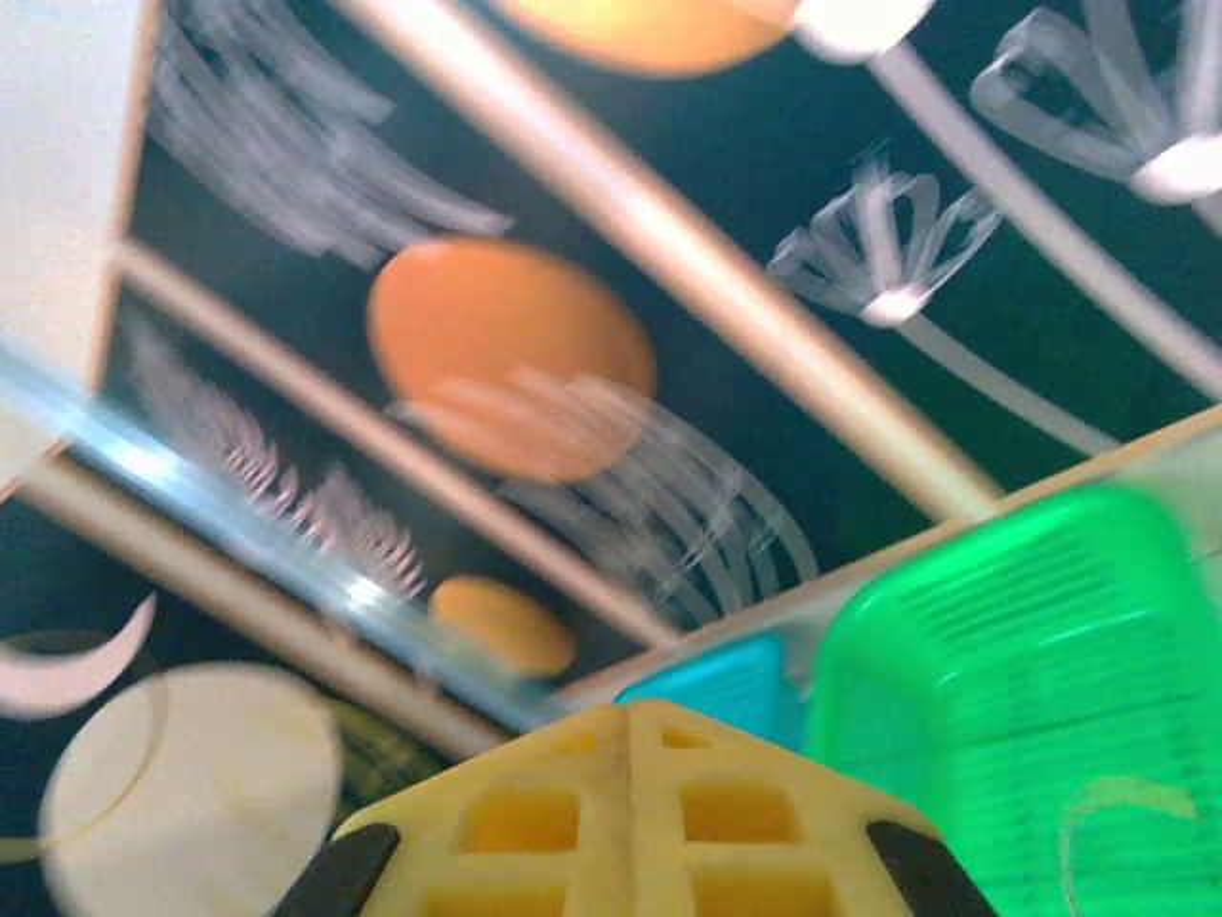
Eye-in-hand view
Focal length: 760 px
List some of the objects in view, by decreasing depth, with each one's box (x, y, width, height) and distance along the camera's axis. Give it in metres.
1. blue plastic container: [617, 632, 189, 119]; 0.683 m
2. green plastic basket: [808, 485, 414, 432]; 0.525 m

